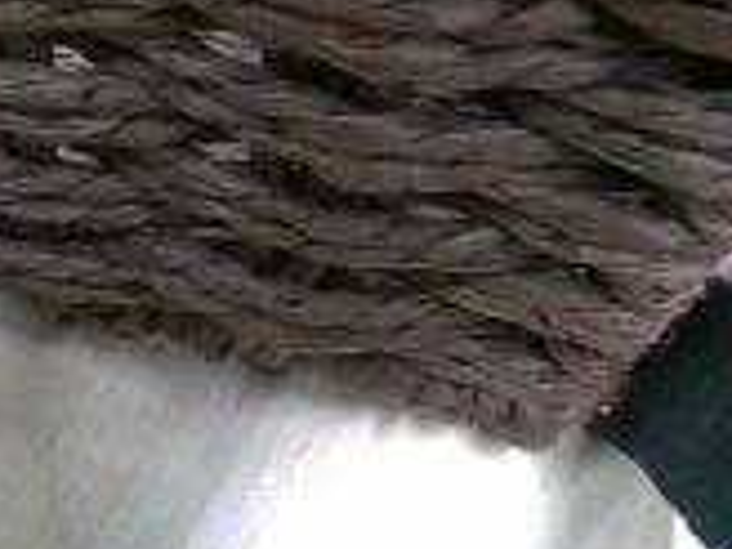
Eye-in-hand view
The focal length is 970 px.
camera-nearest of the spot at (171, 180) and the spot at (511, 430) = the spot at (171, 180)
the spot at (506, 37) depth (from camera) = 0.062 meters
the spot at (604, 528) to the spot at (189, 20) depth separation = 0.041 meters
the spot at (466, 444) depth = 0.109 meters
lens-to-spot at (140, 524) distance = 0.099 meters
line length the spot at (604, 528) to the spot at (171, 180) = 0.059 meters
